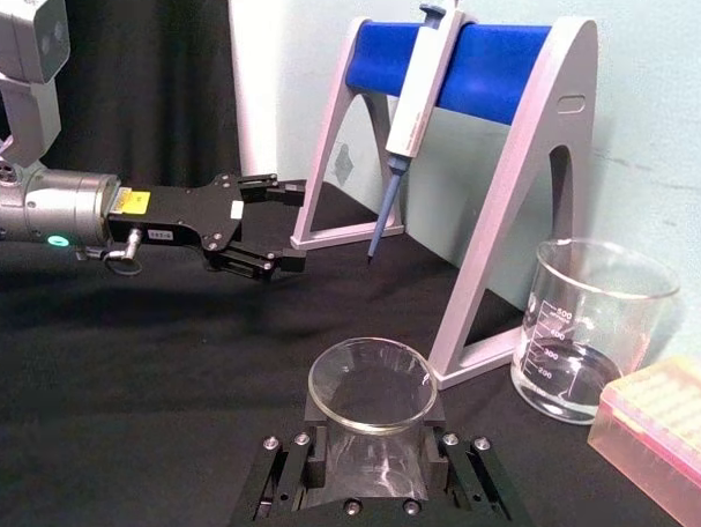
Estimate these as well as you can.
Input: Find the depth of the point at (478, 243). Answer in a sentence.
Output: Looking through the camera, the point at (478, 243) is about 337 millimeters away.
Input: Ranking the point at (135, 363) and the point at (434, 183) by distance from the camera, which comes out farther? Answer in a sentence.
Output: Comparing the point at (434, 183) and the point at (135, 363), the more distant object is the point at (434, 183).
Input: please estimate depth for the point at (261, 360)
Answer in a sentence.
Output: Along the camera's viewing axis, the point at (261, 360) is 393 millimeters out.
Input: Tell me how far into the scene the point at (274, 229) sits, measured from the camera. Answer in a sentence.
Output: From the viewpoint of this photo, the point at (274, 229) is 638 millimeters away.
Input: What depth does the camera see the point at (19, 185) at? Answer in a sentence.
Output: The point at (19, 185) is at a depth of 313 millimeters.
